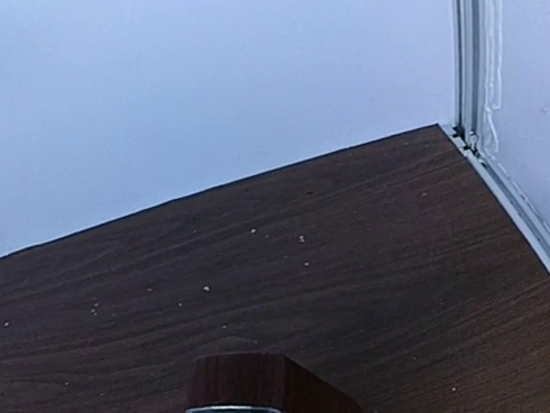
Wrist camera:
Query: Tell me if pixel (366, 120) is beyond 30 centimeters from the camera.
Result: Yes
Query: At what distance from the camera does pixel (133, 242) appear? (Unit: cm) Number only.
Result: 53.2
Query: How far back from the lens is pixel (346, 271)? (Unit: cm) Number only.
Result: 42.5
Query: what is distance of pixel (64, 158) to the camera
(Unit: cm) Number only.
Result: 51.6
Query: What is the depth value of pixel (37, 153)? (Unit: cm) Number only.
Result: 50.4
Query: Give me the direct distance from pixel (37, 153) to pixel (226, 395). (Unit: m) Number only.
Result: 0.473
